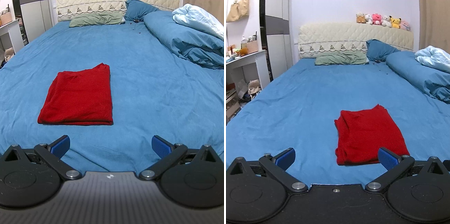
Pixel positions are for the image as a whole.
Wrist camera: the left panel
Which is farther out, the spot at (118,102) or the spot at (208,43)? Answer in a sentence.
Ranking the spot at (118,102) and the spot at (208,43) by depth, the farther comes out as the spot at (208,43).
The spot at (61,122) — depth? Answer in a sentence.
The z-distance from the camera to the spot at (61,122) is 33.4 centimeters.
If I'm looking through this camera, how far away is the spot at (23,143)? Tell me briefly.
The spot at (23,143) sits 27.8 centimeters from the camera.
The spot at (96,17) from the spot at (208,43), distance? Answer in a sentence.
distance from the spot at (96,17) to the spot at (208,43) is roughly 121.8 centimeters
